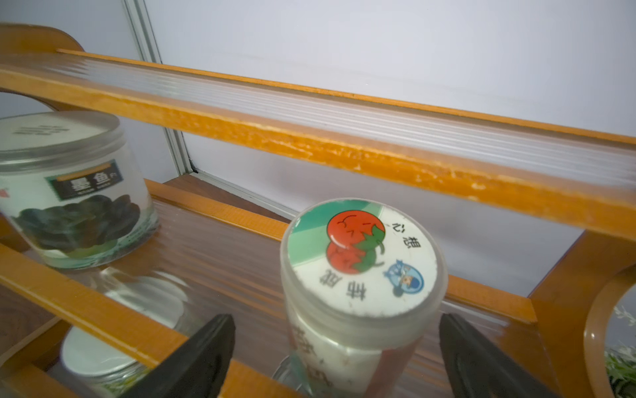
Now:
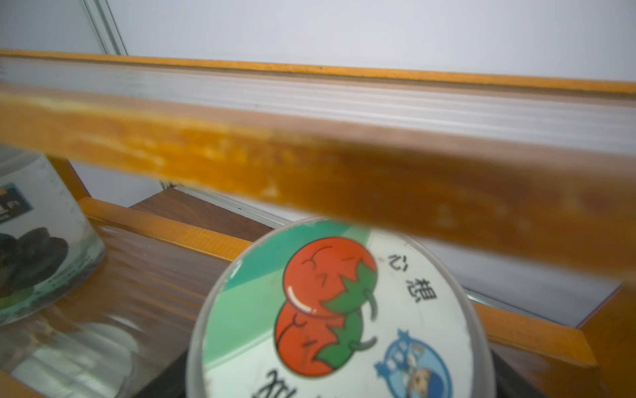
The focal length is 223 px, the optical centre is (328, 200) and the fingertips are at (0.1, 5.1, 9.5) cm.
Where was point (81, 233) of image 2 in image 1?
[147, 203]
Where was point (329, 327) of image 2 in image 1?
[357, 255]
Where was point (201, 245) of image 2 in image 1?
[236, 220]
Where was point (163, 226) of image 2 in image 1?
[203, 203]
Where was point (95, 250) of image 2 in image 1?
[154, 217]
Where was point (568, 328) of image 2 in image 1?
[521, 297]
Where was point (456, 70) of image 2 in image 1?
[443, 105]
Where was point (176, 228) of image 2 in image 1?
[215, 205]
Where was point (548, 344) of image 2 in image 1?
[504, 306]
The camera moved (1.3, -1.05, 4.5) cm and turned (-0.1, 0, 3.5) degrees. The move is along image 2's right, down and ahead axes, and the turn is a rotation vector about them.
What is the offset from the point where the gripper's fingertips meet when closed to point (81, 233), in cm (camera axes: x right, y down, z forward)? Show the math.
In image 1: (147, 203)
Lens distortion: small
With the camera's turn undone = (147, 203) rotated by (0.1, 0, -3.5) degrees = (148, 214)
Shift in x = 148 − 81 = 67 px
Pixels from centre = 148 − 328 = -180 px
Depth = (focal length × move right − pixels from centre × move ahead) / shift = (223 × 1.3 − (-180) × 4.5) / 67 = (289.9 − (-810)) / 67 = 1099.9 / 67 = 16.4 cm
Right of the camera ≈ -18.3 cm
Down from the camera ≈ 2.3 cm
Offset = (right, down, depth) − fingertips = (-18.3, 2.3, 16.4) − (0.1, 5.1, 9.5) = (-18.4, -2.8, 6.9) cm
Is that point where the fingertips would close? no
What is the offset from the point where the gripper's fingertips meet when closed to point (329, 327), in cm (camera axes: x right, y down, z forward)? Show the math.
In image 1: (357, 255)
Lens distortion: small
With the camera's turn undone = (357, 255) rotated by (0.1, 0, -3.5) degrees = (360, 253)
Shift in y = 253 − 327 = -74 px
Pixels from centre = 253 − 200 = 53 px
Depth = (focal length × move down − pixels from centre × move ahead) / shift = (223 × (-1.05) − 53 × 4.5) / (-74) = (-234.15 − 238.5) / (-74) = -472.65 / (-74) = 6.4 cm
Right of the camera ≈ 0.0 cm
Down from the camera ≈ 3.4 cm
Offset = (right, down, depth) − fingertips = (0.0, 3.4, 6.4) − (0.1, 5.1, 9.5) = (-0.1, -1.7, -3.1) cm
Is that point where the fingertips would close? no
